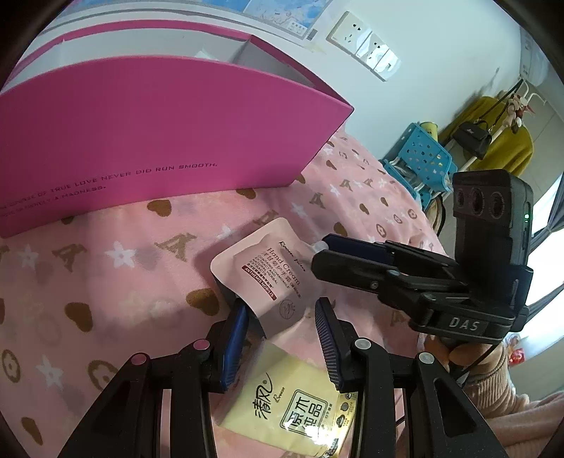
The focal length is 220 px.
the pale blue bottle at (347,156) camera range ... No pale blue bottle in view.
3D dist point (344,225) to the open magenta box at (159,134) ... 18.3 cm.
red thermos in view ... False.
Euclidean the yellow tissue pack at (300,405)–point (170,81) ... 15.9 cm.
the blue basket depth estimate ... 62.6 cm.
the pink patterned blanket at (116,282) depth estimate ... 9.3 cm.
